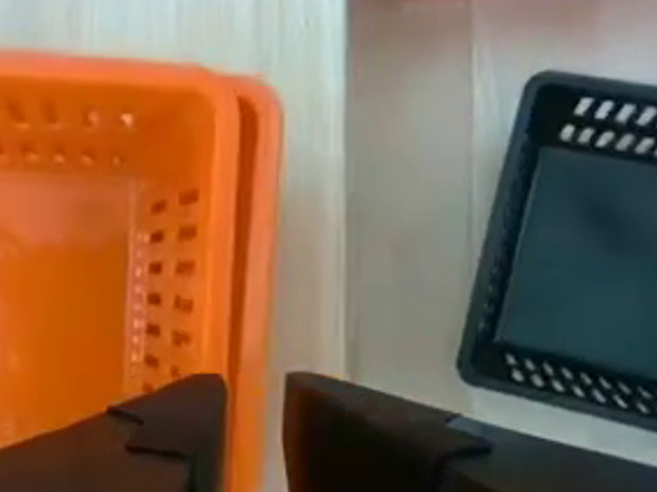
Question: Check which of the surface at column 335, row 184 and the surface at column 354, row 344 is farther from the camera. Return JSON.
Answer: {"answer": "surface at column 354, row 344"}

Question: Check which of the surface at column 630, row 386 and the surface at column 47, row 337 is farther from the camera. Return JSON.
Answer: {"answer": "surface at column 630, row 386"}

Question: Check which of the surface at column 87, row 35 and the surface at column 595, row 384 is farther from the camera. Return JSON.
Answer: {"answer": "surface at column 595, row 384"}

